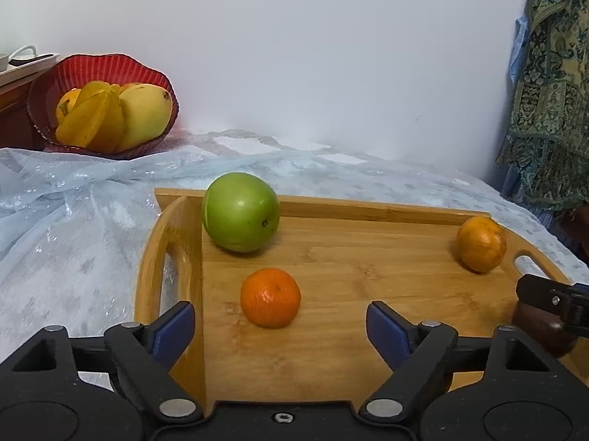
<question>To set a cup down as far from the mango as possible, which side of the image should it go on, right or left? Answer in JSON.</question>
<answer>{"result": "right"}</answer>
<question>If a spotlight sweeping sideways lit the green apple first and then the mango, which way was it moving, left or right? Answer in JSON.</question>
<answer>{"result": "left"}</answer>
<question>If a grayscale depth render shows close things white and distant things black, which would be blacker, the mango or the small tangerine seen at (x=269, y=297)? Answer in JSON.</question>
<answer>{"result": "the mango"}</answer>
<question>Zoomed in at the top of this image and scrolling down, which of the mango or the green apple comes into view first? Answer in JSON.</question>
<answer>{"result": "the mango"}</answer>
